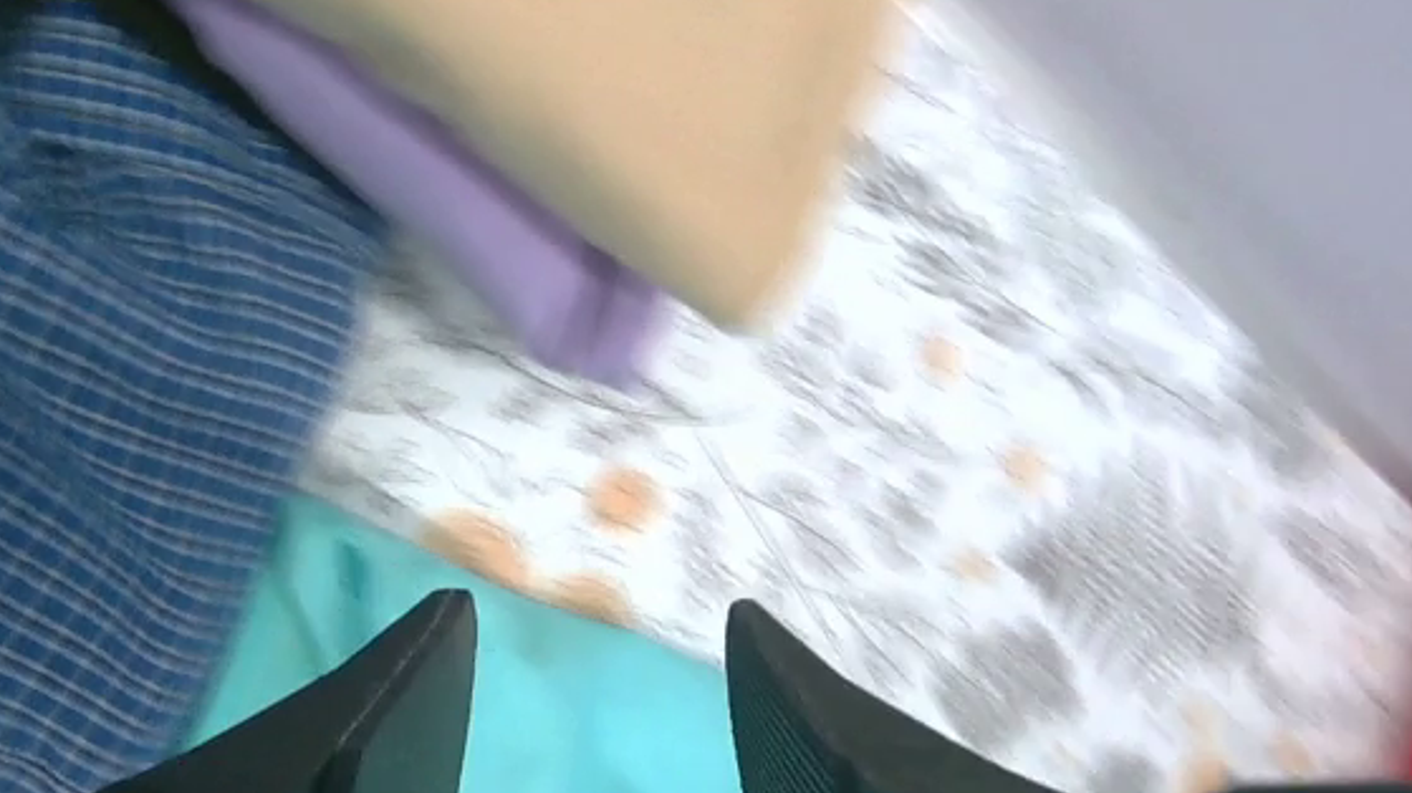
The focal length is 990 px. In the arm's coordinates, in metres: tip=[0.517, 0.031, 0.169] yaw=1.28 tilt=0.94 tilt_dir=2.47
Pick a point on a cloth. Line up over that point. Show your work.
Cloth: pixel (652, 46)
Where the gripper would land: (371, 547)
Offset right in the image ~ 0.025 m
Offset up in the image ~ 0.100 m
Image right, in the arm's axes = (cos(yaw), sin(yaw)) = (cos(1.28), sin(1.28)) = (0.287, 0.958)
Image up, in the arm's axes = (-sin(yaw), cos(yaw)) = (-0.958, 0.287)
Move = offset right * image right + offset up * image up = 0.025 * (0.287, 0.958) + 0.100 * (-0.958, 0.287) = (-0.089, 0.053) m
Target = tip + move = (0.517, 0.031) + (-0.089, 0.053) = (0.428, 0.084) m
Length of the move = sqrt((-0.089)**2 + 0.053**2) = 0.104 m
Lined up before the move (within 0.02 m)? 0.104 >= 0.02, so no
